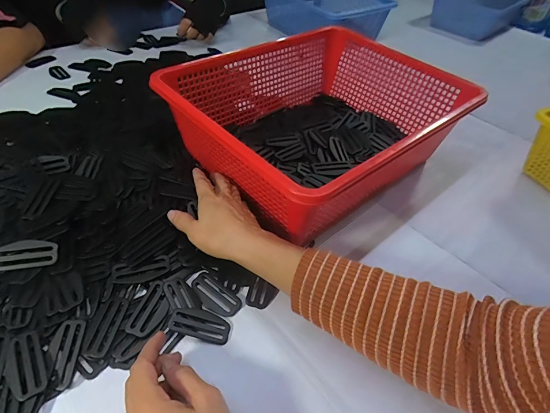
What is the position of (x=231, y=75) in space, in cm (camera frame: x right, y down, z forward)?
(-6.6, -19.8, 51.2)

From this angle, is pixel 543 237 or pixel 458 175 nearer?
pixel 543 237

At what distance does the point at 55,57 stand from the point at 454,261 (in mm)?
848

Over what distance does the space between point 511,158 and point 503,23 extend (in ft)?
3.15

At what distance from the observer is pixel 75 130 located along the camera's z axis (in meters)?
0.52

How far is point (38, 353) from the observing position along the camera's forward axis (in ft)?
0.99

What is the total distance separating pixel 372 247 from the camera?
1.438 ft

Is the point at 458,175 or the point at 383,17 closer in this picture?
the point at 458,175

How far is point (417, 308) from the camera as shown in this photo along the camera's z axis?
301 millimetres

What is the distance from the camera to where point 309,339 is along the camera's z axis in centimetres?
33.9

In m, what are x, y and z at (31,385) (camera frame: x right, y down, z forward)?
(-0.205, 0.151, 0.284)

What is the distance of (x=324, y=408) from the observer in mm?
300

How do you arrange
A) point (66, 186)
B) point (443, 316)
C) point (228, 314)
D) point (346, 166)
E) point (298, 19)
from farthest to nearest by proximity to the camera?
1. point (298, 19)
2. point (346, 166)
3. point (66, 186)
4. point (228, 314)
5. point (443, 316)

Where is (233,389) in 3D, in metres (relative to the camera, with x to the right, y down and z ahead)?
(-0.037, 0.165, 0.303)

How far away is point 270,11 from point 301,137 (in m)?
0.56

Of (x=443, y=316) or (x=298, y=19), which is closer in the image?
(x=443, y=316)

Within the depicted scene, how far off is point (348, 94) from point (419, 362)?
1.628 feet

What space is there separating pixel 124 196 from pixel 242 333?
0.742ft

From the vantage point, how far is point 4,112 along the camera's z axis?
57.7 cm

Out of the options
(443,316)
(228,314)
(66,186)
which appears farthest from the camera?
(66,186)

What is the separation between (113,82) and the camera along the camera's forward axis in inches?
25.81

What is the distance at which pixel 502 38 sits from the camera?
3.972 ft

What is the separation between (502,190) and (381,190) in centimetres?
22.1
